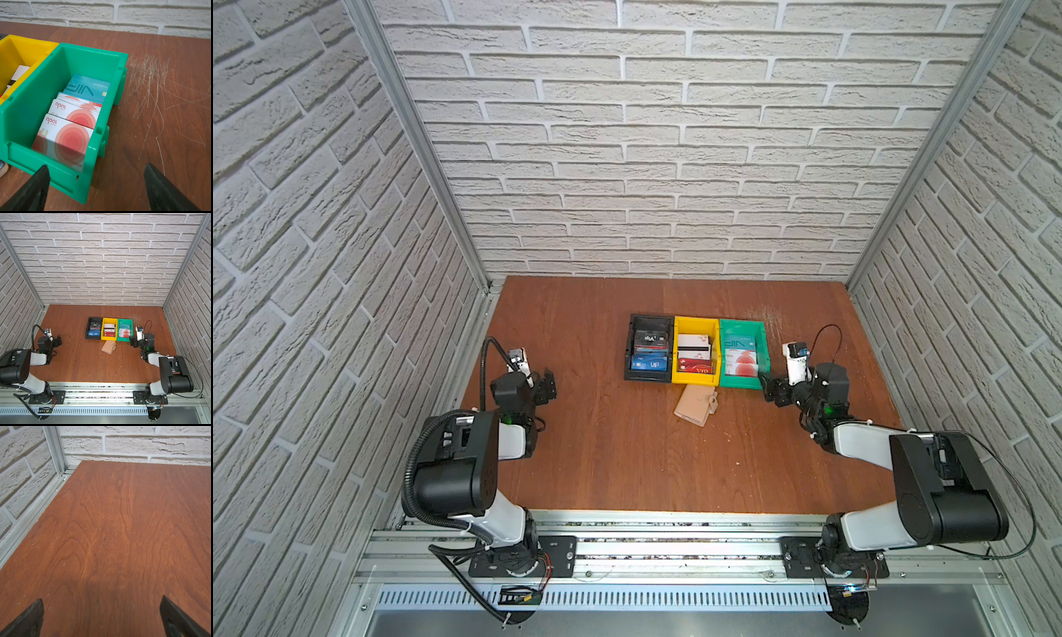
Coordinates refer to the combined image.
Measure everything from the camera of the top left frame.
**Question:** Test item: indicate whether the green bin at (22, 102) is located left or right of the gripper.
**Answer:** Left

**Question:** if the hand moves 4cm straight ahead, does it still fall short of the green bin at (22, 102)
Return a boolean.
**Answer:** True

